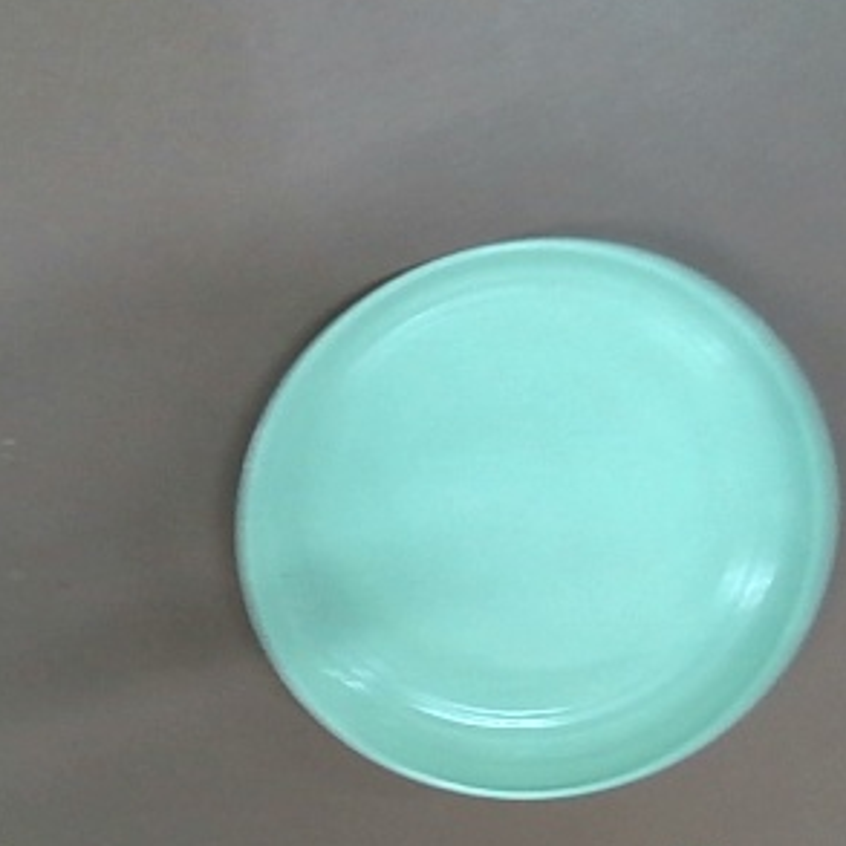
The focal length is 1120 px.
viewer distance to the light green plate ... 39 centimetres
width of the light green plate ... 20 centimetres
